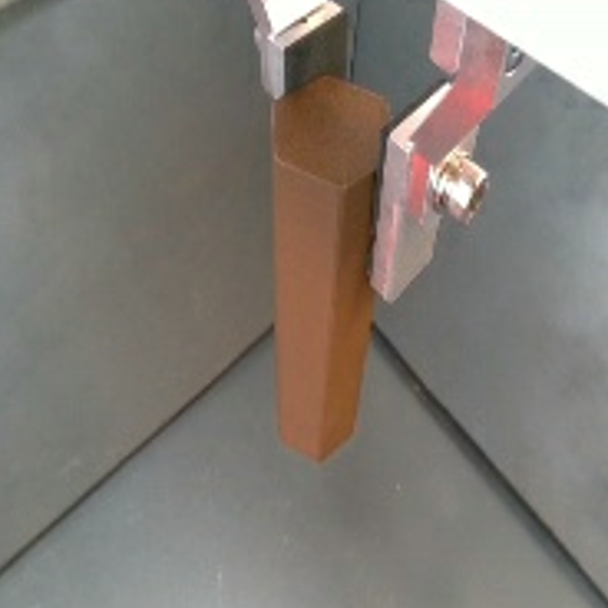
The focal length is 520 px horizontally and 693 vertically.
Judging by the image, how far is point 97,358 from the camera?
1.114ft

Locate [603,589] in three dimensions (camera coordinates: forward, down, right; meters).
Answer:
(0.311, 0.134, 0.186)

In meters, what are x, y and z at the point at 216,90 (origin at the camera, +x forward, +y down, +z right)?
(0.366, -0.112, -0.061)

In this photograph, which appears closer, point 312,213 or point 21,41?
point 312,213

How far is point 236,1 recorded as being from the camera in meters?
0.366

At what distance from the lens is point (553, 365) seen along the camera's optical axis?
329 mm

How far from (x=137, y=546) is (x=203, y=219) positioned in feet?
0.560

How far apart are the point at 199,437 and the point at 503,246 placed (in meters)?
0.233

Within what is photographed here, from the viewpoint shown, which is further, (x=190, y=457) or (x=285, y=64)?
(x=190, y=457)

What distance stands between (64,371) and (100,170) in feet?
0.324

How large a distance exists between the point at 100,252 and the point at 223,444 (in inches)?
5.01

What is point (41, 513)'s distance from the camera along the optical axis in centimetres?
32.9

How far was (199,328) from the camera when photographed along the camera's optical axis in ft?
1.224

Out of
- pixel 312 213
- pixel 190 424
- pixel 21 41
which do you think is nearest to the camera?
pixel 312 213

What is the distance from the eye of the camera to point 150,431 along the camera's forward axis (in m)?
0.361

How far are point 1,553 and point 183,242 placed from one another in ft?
0.610

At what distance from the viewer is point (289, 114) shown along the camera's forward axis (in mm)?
134

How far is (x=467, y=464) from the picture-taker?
360mm

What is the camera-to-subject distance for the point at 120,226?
0.341 m

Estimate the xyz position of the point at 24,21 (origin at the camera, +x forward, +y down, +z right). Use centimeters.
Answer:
(30.8, -12.4, -16.3)

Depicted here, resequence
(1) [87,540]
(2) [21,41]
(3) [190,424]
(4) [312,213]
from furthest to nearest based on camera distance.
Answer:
(3) [190,424] > (1) [87,540] > (2) [21,41] > (4) [312,213]

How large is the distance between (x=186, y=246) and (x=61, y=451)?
129mm
